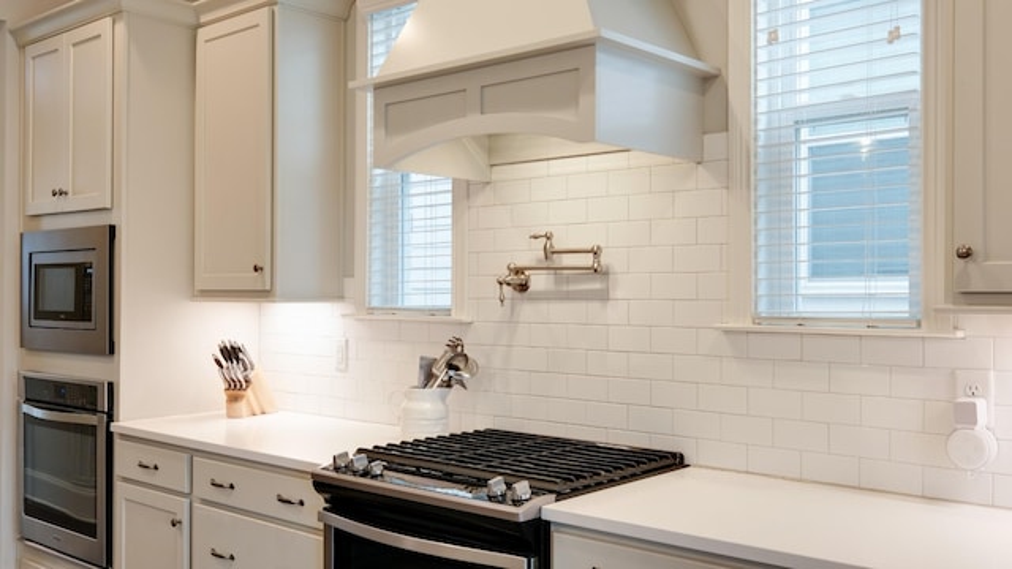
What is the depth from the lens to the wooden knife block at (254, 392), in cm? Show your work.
Opposite edges: (225, 401), (274, 401)
Physical size across the line of sight ~ 19.2 cm
Apparent size = 274 - 225 = 49 px
Focal length ~ 960 px
Distance = focal length * physical size / apparent size = 960 * 19.2 / 49 = 376.2 cm
